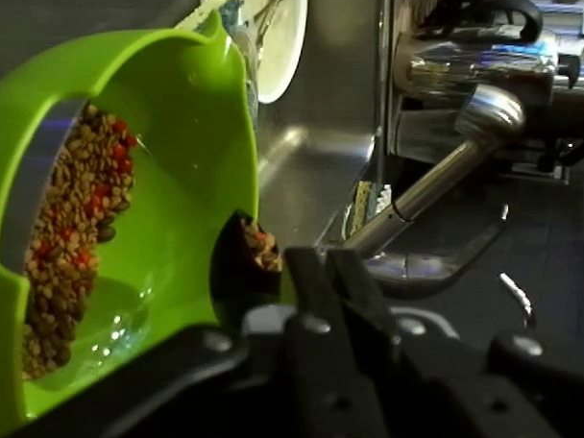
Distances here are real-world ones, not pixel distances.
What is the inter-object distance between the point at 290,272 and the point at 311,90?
3.040 ft

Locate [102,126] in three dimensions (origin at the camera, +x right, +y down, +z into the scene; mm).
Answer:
(-89, -43, 321)

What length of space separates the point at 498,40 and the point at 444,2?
182 mm

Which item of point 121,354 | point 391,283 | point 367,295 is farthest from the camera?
point 391,283

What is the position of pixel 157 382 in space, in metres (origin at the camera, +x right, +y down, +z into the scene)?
(-0.021, 0.025, 0.107)

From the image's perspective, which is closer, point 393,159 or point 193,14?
point 193,14

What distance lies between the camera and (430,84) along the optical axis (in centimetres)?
107.9

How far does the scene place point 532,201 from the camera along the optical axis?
119.2cm

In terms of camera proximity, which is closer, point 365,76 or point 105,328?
point 105,328

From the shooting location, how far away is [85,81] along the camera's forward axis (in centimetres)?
21.5

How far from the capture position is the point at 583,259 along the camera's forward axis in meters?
1.05

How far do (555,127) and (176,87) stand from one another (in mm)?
937

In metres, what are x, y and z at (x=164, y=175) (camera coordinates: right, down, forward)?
(-0.068, -0.023, 0.369)

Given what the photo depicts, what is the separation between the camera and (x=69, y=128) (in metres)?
0.21

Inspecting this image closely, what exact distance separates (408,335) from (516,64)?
37.25 inches

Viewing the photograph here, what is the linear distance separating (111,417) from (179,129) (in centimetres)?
26.7

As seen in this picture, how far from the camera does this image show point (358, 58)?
40.11 inches

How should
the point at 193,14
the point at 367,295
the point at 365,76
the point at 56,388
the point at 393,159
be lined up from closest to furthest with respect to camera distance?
the point at 367,295 → the point at 56,388 → the point at 193,14 → the point at 365,76 → the point at 393,159

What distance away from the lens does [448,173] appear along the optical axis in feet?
2.53

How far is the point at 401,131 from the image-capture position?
1137mm

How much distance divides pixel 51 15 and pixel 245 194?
0.422 ft

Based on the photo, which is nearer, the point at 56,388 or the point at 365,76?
the point at 56,388

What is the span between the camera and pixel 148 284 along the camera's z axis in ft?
1.19
